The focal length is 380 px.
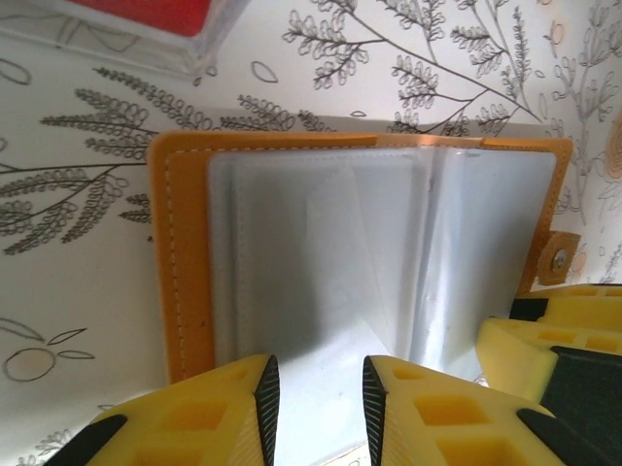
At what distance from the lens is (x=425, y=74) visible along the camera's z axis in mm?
113

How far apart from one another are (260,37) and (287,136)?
0.074 ft

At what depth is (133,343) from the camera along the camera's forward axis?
89 millimetres

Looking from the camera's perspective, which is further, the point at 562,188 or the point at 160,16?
the point at 562,188

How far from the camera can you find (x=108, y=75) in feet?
0.239

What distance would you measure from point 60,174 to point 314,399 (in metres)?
0.089

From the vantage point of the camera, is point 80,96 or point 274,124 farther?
point 274,124

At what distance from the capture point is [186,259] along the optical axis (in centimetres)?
8.5

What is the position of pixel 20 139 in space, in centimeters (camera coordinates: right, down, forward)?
(-5.4, -1.7, 6.9)

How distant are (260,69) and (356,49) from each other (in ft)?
0.092

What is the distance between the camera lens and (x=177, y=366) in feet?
0.301

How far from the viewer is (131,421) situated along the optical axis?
0.201ft

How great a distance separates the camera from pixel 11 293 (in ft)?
0.243

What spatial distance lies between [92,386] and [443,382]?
0.257 feet

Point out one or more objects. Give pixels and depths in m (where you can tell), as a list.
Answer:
- card holder [311, 242]: 0.098 m
- credit cards [146, 12]
- tabletop [68, 204]: 0.075 m

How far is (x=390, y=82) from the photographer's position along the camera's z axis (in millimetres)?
107

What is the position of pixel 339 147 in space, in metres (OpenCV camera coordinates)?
(0.007, -0.023, 0.099)

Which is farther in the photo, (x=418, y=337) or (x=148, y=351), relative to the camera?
(x=418, y=337)
